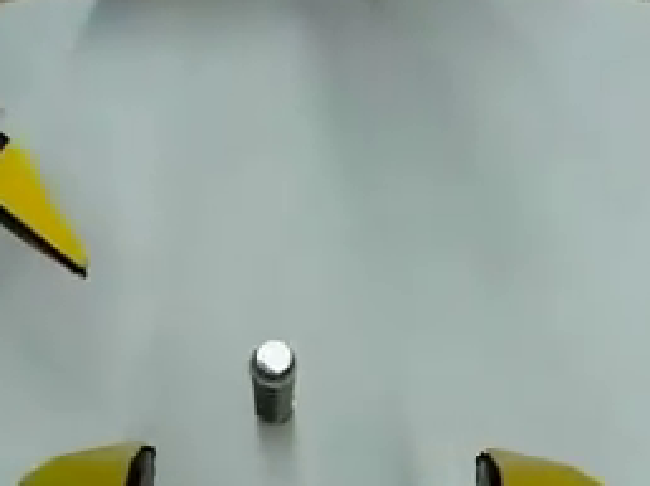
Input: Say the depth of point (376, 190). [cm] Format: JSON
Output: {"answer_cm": 29.0}
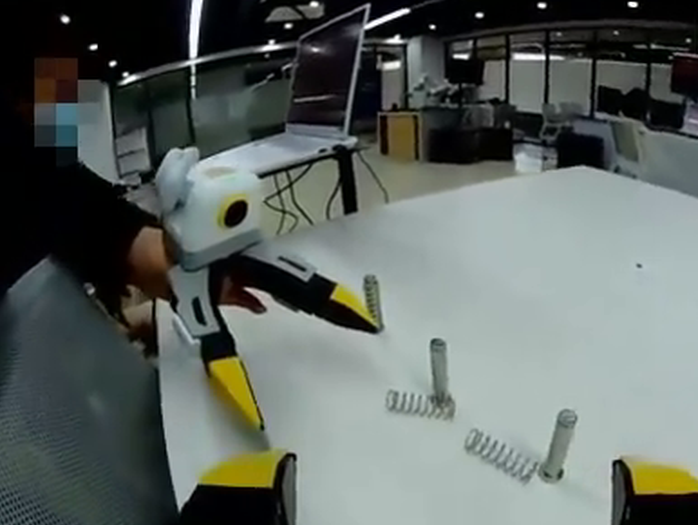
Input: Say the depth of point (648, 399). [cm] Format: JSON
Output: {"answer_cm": 22.0}
